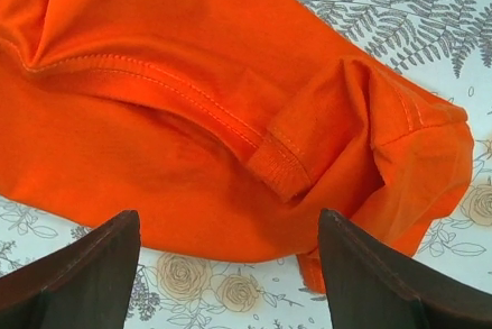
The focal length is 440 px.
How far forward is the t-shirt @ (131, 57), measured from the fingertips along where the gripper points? The t-shirt @ (131, 57) is 13.5 cm ahead.
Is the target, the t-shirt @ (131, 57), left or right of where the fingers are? I'm going with left.
